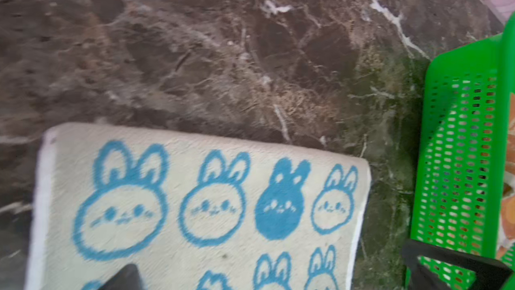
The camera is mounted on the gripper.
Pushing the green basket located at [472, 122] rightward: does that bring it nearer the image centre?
no
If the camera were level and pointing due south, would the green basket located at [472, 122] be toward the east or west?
west
